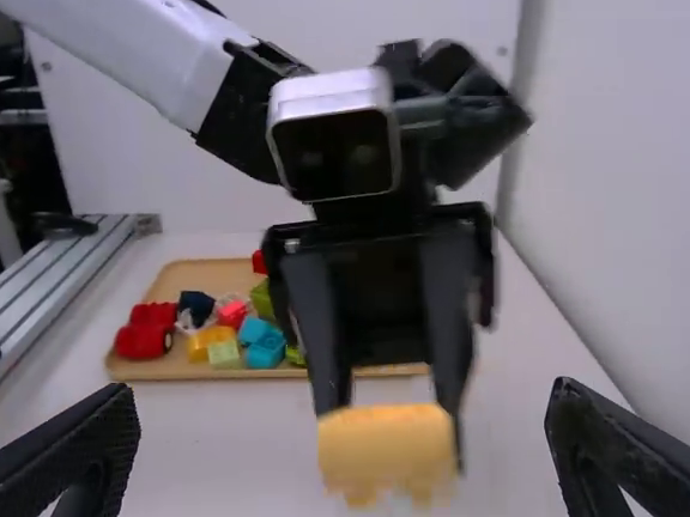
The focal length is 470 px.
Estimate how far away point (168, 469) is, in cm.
42.4
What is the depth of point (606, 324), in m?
0.566
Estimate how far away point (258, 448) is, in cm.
44.4
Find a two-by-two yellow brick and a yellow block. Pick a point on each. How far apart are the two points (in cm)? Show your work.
Two-by-two yellow brick: at (211, 344), depth: about 55.0 cm
Yellow block: at (376, 448), depth: about 11.4 cm
Difference across the image: about 17.4 cm
Depth difference = 55.0 - 11.4 = 43.6 cm
Total distance = sqrt(difference across the image^2 + depth difference^2) = sqrt(17.4^2 + 43.6^2) = 46.9 cm
